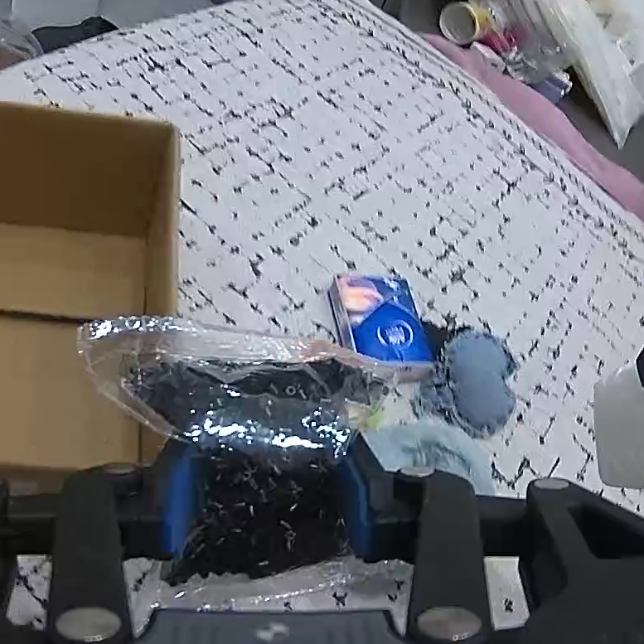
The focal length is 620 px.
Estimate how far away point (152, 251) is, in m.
0.34
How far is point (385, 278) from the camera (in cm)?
40.0
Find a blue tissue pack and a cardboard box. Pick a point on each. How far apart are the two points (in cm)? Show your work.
Blue tissue pack: at (375, 313), depth ≈ 37.5 cm
Cardboard box: at (7, 224), depth ≈ 36.3 cm
Offset in the image plane ≈ 23.7 cm
Depth offset = 37.5 - 36.3 = 1.2 cm
Distance = √(offset in the image plane² + depth offset²) = √(23.7² + 1.2²) = 23.7 cm
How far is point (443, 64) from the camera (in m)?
0.63
